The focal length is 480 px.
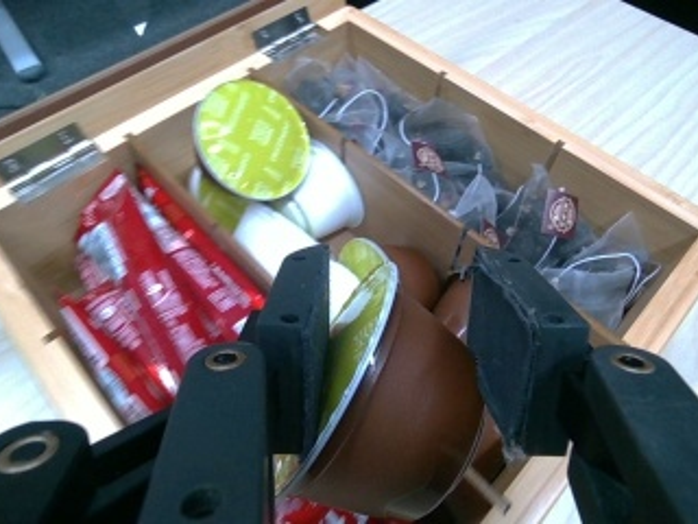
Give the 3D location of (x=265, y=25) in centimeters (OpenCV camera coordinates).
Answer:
(-4.3, -12.3, 24.6)

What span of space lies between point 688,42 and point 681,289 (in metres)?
0.318

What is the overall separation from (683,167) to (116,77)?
33.7 centimetres

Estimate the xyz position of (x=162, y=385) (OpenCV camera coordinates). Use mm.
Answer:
(-61, 40, 156)

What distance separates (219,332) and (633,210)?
0.177 m

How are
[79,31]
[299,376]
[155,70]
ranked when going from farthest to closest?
[79,31]
[155,70]
[299,376]

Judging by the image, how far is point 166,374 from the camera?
15.6 cm

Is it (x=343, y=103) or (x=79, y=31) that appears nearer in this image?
(x=343, y=103)

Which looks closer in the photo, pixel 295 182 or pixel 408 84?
pixel 295 182

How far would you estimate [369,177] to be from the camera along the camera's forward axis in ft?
0.710

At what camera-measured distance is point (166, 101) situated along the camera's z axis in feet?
0.752

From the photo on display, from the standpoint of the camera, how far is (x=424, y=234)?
0.209m

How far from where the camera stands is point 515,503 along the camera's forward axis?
13.4 centimetres

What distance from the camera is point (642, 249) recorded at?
0.200 metres

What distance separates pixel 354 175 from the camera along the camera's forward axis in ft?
0.737

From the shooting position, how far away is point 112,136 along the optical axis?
21.8 cm

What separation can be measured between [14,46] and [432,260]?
5.399 ft
